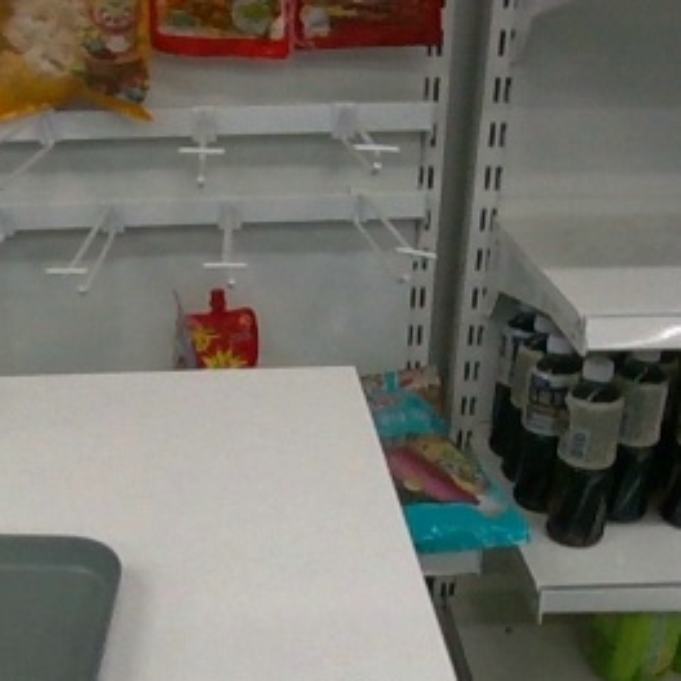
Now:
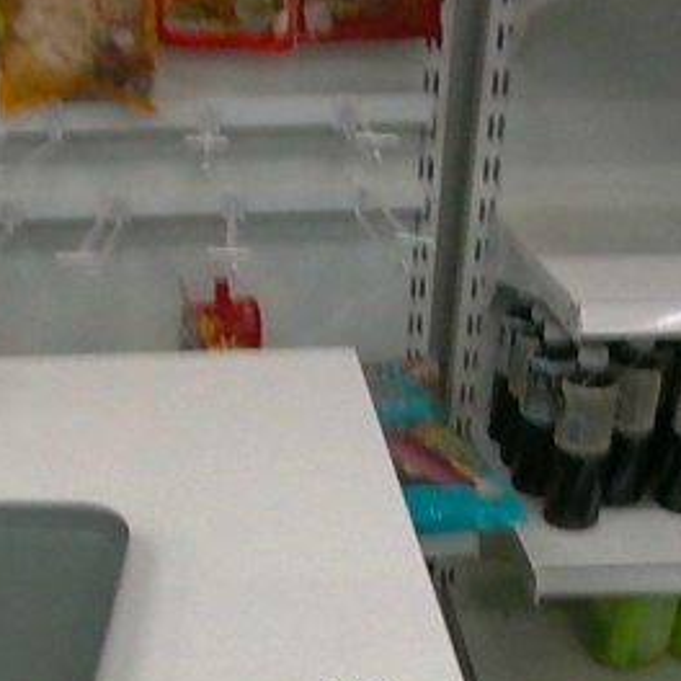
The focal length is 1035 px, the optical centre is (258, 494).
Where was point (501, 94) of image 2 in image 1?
[503, 101]
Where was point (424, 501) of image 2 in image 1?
[425, 519]
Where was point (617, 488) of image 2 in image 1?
[622, 503]
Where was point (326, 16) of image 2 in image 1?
[324, 22]
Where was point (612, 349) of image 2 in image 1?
[617, 363]
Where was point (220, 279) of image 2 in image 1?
[216, 291]
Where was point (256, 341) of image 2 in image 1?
[253, 353]
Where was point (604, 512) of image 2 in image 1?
[609, 527]
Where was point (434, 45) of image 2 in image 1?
[435, 51]
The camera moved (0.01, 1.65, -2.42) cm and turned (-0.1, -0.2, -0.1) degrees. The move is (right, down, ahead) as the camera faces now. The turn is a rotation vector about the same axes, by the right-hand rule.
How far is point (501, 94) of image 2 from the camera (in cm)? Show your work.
Same point in image 1: (503, 101)
Lens distortion: small
Corrected for the turn = (503, 101) rotated by (0.1, 0.2, 0.1) degrees = (508, 99)
Shift in x = 508 - 501 = 7 px, too small to triangulate
Depth by eye ≈ 115.9 cm
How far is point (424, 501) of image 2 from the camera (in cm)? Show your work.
Same point in image 1: (425, 519)
Lens distortion: small
Corrected for the turn = (425, 519) rotated by (0.1, 0.2, 0.1) degrees = (429, 518)
Shift in y = 518 - 501 = 17 px
Pixels from centre = 518 - 494 = 24 px
Depth = (focal length · move down - pixels from centre · move ahead) / shift = (1035 · 1.65 - 24 · (-2.42)) / 17 = (1707.75 - (-58.08)) / 17 = 1765.83 / 17 = 103.9 cm
